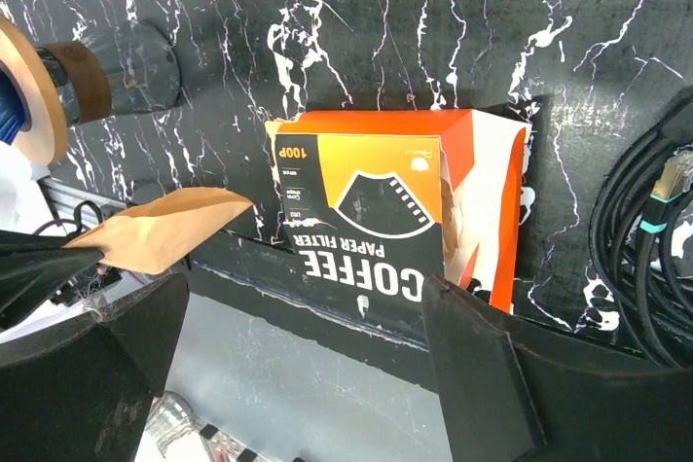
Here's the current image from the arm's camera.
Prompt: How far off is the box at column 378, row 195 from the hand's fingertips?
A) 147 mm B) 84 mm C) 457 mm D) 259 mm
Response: A) 147 mm

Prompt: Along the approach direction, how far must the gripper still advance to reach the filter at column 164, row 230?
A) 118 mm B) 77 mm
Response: A) 118 mm

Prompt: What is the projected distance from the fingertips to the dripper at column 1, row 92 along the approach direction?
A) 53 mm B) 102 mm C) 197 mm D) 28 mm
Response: C) 197 mm

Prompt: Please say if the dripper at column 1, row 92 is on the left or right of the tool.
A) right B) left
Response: B) left

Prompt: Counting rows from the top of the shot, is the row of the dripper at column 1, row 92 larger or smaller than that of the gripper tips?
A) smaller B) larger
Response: A) smaller

